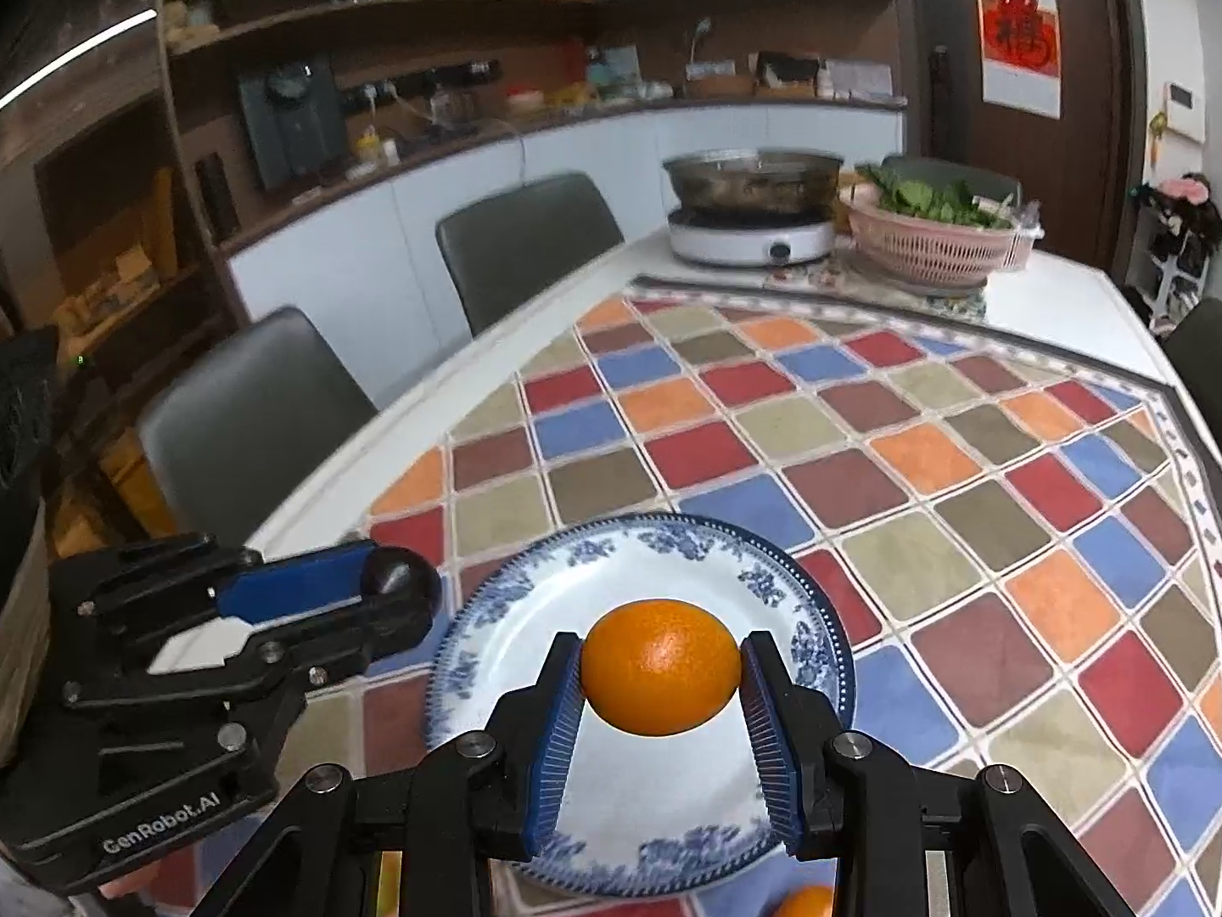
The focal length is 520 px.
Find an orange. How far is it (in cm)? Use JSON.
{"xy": [661, 662], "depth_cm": 10.4}
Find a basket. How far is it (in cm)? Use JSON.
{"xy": [944, 255], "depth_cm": 48.7}
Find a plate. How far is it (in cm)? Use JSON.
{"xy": [656, 815], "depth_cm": 20.1}
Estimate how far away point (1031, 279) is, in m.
0.608
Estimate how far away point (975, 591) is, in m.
0.263
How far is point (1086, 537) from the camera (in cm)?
27.4
